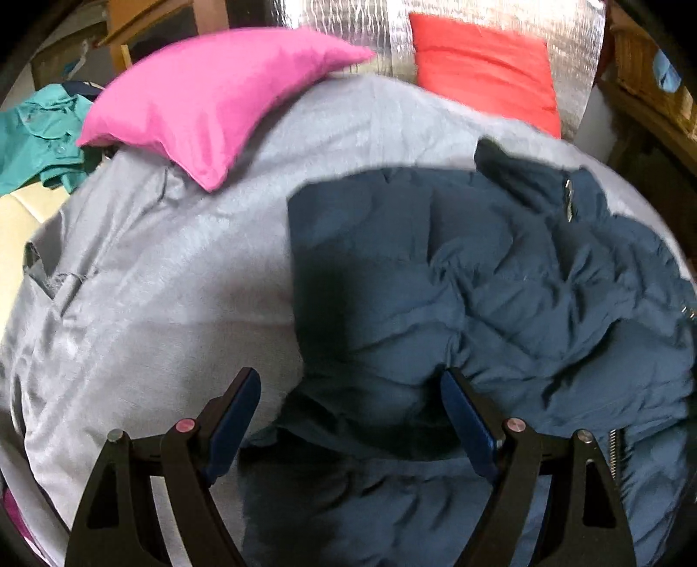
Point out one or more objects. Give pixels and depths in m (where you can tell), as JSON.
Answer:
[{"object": "grey bed cover", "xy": [174, 284], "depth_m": 0.195}, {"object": "red pillow", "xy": [484, 65]}, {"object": "navy puffer jacket", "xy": [500, 297], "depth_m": 0.120}]

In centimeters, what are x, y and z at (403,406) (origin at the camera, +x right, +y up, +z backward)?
(2.4, -4.7, -11.0)

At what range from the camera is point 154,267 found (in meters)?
0.200

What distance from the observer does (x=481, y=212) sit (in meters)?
0.163

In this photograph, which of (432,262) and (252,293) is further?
(252,293)

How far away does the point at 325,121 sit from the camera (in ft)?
1.021

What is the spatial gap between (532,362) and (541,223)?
0.111 meters

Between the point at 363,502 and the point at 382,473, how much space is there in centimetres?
1.8

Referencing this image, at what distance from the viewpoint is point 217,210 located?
0.750 ft

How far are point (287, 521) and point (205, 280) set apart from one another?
18.2 centimetres

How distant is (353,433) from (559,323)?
0.386ft

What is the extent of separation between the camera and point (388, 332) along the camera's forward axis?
12.4cm

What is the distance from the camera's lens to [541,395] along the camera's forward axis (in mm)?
103

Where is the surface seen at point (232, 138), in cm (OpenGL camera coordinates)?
(-11.8, 16.5, -22.0)

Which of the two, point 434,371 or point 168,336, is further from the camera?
point 168,336

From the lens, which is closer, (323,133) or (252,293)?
(252,293)

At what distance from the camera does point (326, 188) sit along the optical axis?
0.177 metres

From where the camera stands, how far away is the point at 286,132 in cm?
31.6
